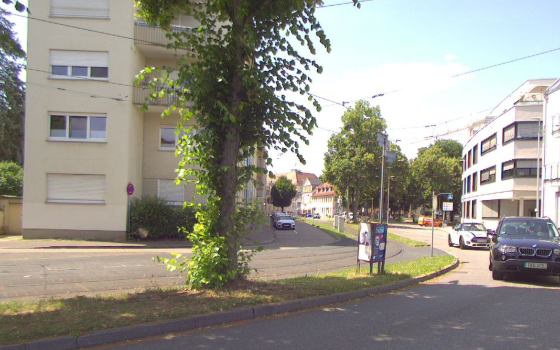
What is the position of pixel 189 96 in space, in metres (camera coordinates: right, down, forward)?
(-1.69, -1.41, 8.95)

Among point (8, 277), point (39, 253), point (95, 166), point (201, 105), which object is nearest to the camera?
point (201, 105)

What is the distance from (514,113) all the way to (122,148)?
32.1m

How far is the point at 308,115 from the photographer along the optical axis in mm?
8153

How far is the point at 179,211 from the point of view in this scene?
2495 centimetres

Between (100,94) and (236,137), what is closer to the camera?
(236,137)

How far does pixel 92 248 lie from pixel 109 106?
9.09m

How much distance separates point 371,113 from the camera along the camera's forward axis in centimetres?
6914

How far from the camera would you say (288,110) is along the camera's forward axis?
8524 mm

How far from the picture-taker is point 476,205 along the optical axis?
50.6m

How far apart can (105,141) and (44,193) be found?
13.1ft

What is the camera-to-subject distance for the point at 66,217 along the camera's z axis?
77.7 feet

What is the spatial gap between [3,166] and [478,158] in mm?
44628

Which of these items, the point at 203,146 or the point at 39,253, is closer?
the point at 203,146

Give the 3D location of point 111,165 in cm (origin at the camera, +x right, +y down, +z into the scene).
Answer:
(-851, -43, 2392)

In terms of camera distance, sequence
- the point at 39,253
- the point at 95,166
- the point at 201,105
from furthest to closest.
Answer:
1. the point at 95,166
2. the point at 39,253
3. the point at 201,105

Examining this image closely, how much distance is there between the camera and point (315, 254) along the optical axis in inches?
710

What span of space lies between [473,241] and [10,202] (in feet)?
99.1

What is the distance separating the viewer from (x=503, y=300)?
8261 mm

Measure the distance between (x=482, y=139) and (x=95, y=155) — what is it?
39.9m

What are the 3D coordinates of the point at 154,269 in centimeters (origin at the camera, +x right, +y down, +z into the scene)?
(-342, 249, 1272)

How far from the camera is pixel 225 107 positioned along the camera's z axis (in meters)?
8.66

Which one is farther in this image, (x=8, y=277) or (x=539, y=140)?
(x=539, y=140)
